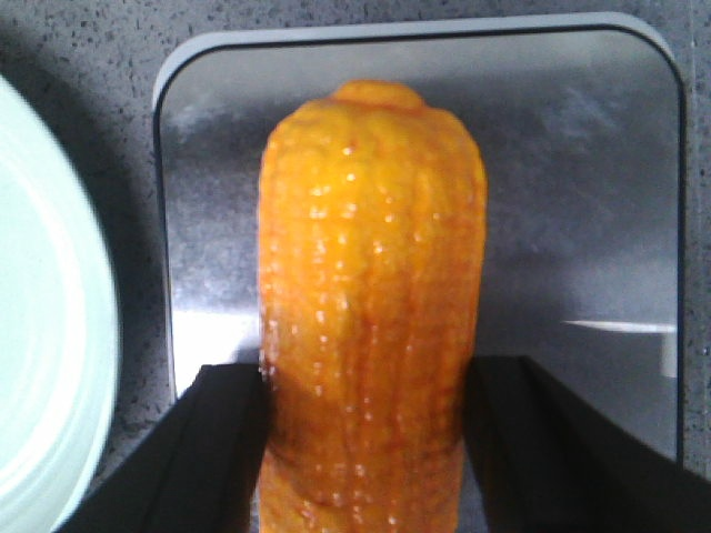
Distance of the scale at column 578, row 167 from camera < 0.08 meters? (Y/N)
N
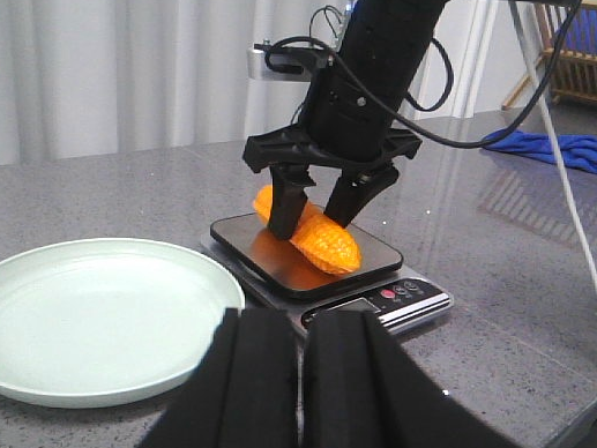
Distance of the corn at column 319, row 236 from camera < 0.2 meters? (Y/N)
N
